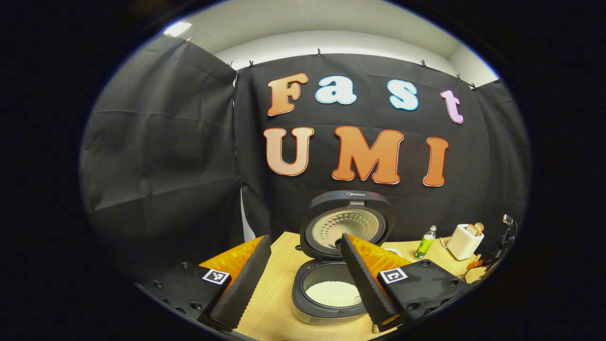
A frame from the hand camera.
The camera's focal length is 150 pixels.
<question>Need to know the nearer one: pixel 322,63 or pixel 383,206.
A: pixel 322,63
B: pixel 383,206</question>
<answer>B: pixel 383,206</answer>
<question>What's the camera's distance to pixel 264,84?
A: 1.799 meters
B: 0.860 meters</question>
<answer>B: 0.860 meters</answer>
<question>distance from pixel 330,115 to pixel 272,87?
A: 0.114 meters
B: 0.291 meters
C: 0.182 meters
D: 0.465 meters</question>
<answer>D: 0.465 meters</answer>
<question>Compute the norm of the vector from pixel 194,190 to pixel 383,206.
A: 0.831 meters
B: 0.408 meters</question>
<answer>A: 0.831 meters</answer>
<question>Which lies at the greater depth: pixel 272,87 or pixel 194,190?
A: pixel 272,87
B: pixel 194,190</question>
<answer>A: pixel 272,87</answer>
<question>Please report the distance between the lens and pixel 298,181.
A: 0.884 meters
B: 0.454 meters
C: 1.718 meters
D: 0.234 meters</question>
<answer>A: 0.884 meters</answer>
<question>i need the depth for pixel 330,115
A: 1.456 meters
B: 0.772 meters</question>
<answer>B: 0.772 meters</answer>
